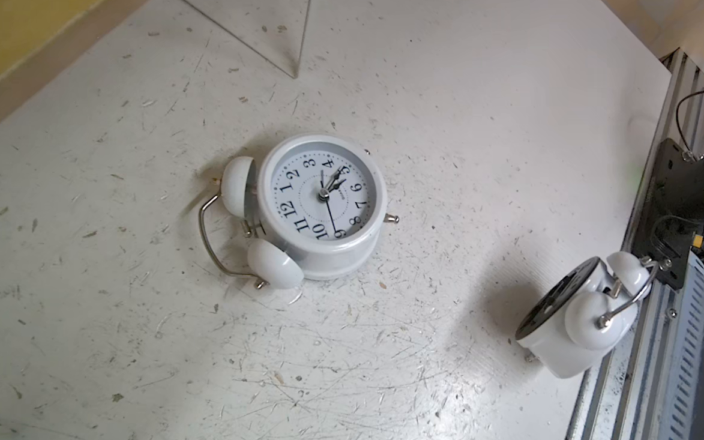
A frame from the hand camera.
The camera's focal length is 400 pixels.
In this image, is pixel (123, 299) over 0.12 meters away from the camera? True or false?

true

Is pixel (535, 244) nearer the camera than pixel (106, 216) is? True or false?

false

How distant is pixel (567, 419) from pixel (106, 216)?

0.353 meters

